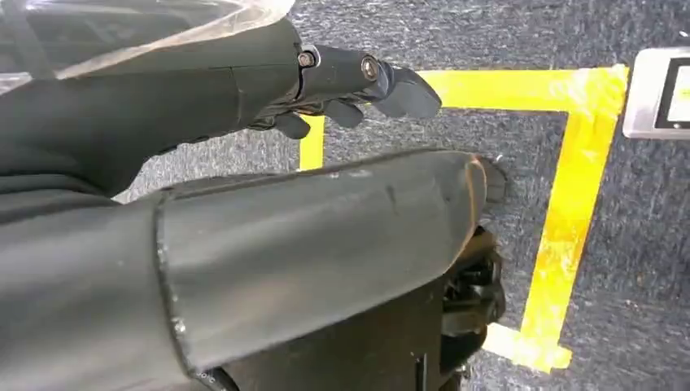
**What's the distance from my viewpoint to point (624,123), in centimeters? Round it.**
Relative to the camera, point (624,123) sits at a depth of 50cm.

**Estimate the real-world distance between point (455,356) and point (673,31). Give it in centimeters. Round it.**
In the real scene, point (455,356) and point (673,31) are separated by 53cm, point to point.

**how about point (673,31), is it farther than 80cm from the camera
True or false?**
False

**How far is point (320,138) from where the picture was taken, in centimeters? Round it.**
From where the picture was taken, point (320,138) is about 74cm away.

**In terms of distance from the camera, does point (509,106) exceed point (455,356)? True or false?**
True

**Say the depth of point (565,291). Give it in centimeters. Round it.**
The camera's distance to point (565,291) comes out to 58cm.

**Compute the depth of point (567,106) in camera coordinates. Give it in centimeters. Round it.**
The picture puts point (567,106) at a depth of 53cm.

